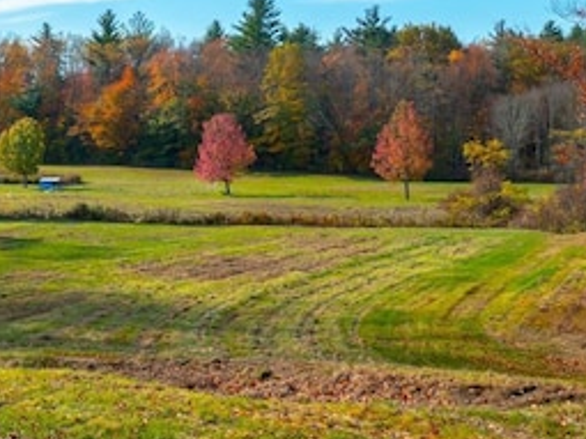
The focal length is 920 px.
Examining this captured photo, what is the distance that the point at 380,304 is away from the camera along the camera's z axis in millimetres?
22035

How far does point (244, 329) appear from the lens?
729 inches

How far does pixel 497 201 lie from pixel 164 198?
76.1 ft

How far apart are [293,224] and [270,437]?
32.6 metres

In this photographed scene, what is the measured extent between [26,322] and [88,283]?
5300 mm

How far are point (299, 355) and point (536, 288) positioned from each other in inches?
389

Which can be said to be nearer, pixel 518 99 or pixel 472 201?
pixel 472 201

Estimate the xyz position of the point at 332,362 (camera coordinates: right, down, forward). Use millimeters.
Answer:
(648, 2370, 15548)

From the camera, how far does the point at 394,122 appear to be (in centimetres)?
6516

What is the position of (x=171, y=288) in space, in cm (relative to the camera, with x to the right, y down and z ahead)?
(-308, 172, 2330)

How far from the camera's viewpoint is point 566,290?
77.2 feet

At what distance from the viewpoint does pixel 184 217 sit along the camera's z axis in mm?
41418

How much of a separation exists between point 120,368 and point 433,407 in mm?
4993

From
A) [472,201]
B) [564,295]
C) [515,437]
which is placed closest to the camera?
[515,437]

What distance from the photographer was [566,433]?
10143 millimetres

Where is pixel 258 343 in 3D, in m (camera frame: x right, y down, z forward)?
(-0.65, 2.29, 17.24)

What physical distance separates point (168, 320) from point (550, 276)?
11.6 meters

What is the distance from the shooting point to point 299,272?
26341 millimetres

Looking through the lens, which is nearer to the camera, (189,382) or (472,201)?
(189,382)

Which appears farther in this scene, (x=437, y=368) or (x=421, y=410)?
(x=437, y=368)

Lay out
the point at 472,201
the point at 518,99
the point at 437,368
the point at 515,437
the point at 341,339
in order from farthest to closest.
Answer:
the point at 518,99
the point at 472,201
the point at 341,339
the point at 437,368
the point at 515,437

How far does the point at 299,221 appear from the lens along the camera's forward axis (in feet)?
141

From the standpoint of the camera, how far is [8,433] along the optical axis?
9876 millimetres
